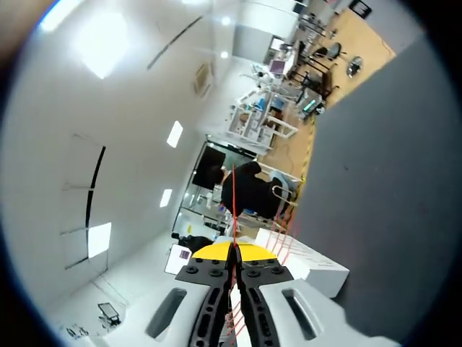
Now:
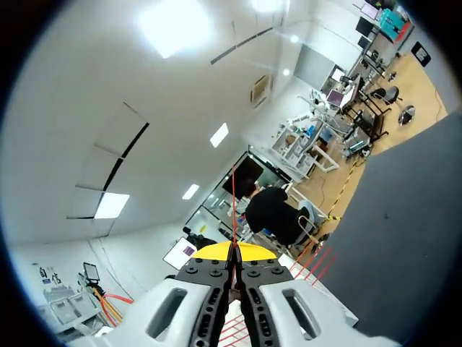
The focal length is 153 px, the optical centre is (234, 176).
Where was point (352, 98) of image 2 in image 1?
[295, 63]
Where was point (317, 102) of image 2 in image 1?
[261, 75]
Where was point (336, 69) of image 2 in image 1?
[274, 38]
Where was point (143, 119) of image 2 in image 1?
[98, 144]
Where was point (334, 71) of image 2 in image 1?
[273, 42]
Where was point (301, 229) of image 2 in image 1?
[278, 198]
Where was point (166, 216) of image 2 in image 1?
[151, 230]
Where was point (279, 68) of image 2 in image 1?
[216, 53]
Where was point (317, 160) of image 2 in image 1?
[276, 129]
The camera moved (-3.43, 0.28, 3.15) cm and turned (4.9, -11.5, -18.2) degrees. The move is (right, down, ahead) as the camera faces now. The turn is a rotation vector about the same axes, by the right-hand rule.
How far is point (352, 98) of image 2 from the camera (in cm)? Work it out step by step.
Match in image 1: (295, 63)
Lens distortion: too large to triangulate
Depth by eye ≈ 131.5 cm
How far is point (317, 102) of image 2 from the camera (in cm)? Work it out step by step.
Match in image 1: (261, 75)
Lens distortion: too large to triangulate
Depth by eye ≈ 255.3 cm
